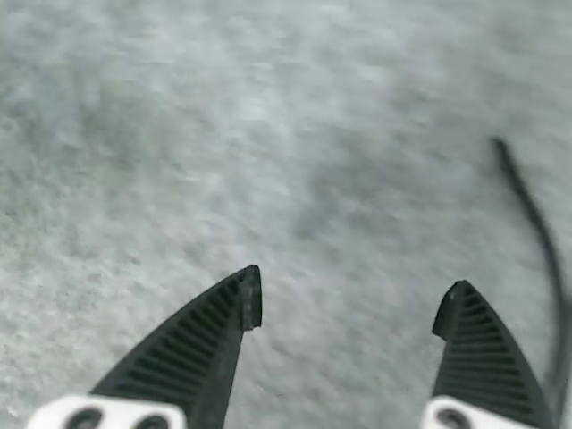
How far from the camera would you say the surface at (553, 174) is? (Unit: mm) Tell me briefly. Estimated at 149 millimeters.
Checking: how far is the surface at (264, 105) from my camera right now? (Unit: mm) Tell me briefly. Roughly 137 millimeters.
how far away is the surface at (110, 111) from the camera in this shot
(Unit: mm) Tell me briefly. I'd say 134 millimeters.
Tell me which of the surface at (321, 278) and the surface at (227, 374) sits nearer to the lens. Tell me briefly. The surface at (227, 374) is nearer.
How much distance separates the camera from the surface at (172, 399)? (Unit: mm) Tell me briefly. Roughly 80 millimeters from the viewpoint.
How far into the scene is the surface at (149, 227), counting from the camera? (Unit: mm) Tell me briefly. I'd estimate 146 millimeters.
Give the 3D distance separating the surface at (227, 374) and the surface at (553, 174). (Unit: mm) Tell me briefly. Best guess: 134 millimeters.
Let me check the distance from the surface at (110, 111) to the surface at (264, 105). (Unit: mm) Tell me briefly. Around 51 millimeters.
